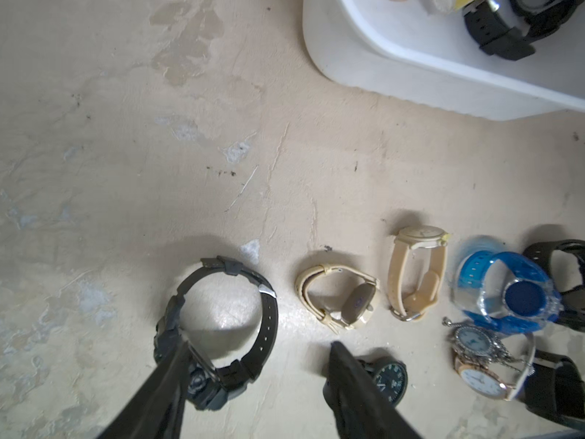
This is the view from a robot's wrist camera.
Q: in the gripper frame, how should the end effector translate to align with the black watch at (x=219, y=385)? 0.9 inches left and 2.0 inches down to line up with the black watch at (x=219, y=385).
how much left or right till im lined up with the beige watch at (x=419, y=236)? 4.8 inches right, more or less.
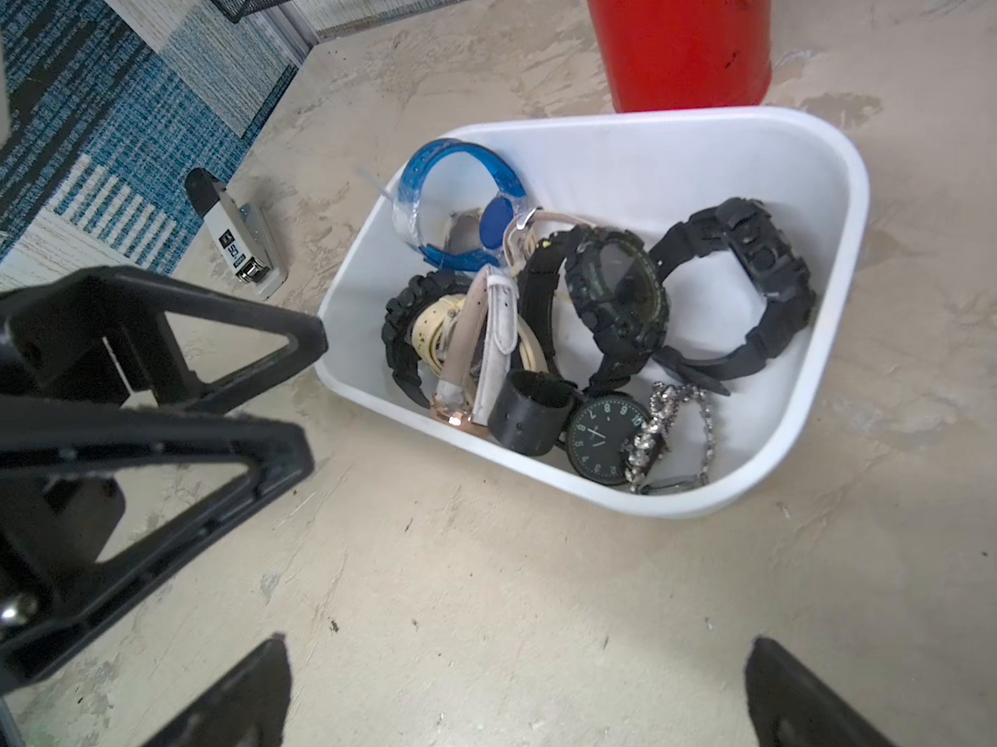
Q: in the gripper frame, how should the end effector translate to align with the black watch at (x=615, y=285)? 1.6 inches right and 1.7 inches up to line up with the black watch at (x=615, y=285).
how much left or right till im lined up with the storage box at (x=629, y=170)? 2.2 inches right, more or less.
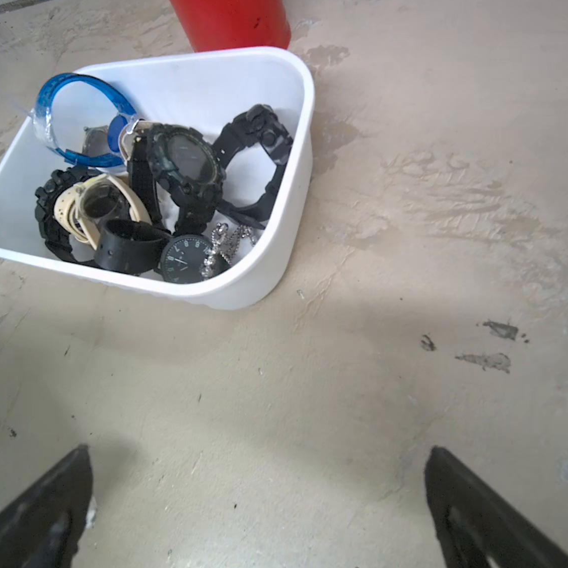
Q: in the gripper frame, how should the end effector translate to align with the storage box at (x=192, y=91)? 2.2 inches left and 3.7 inches up to line up with the storage box at (x=192, y=91).
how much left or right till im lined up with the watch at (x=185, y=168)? 1.9 inches left, more or less.
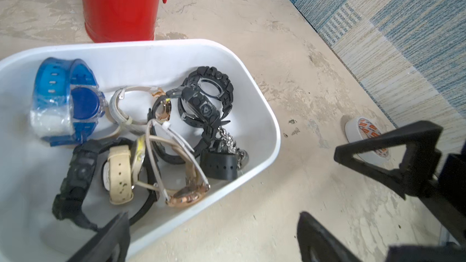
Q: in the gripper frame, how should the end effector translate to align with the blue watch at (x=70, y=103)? 3.8 inches left and 1.5 inches up to line up with the blue watch at (x=70, y=103).
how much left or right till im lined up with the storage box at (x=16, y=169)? 5.6 inches left, more or less.
